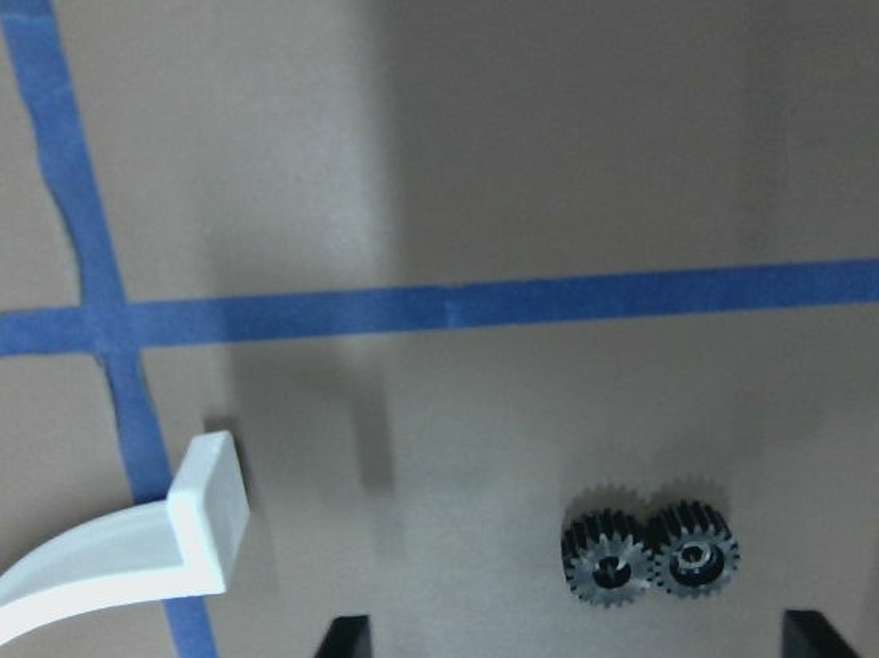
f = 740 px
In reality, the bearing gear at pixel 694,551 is 2.0 cm wide.
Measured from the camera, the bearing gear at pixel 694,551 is 17.9 cm away.
